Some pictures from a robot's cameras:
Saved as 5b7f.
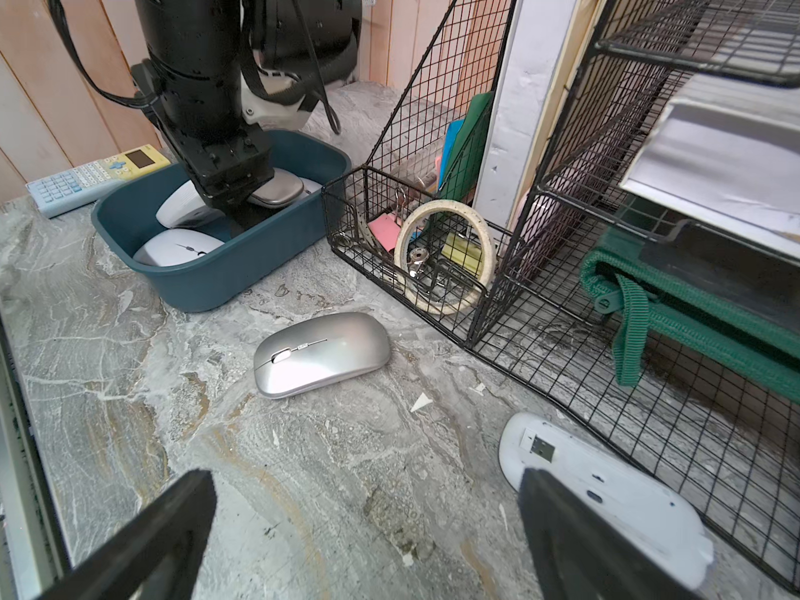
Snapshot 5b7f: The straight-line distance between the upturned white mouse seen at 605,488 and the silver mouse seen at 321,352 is 20.2 centimeters.
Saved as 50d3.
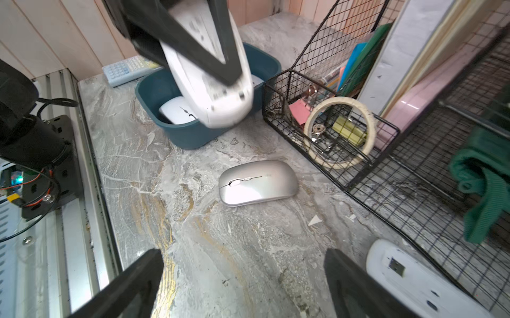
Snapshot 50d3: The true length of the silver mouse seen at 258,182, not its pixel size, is 11.1 centimeters.
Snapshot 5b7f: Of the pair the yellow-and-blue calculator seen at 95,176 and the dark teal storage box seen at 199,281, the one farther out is the yellow-and-blue calculator.
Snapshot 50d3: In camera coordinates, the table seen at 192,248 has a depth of 22.2 centimeters.
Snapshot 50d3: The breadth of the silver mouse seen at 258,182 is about 5.7 centimeters.
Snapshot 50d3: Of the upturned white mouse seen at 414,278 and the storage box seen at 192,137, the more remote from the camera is the storage box.
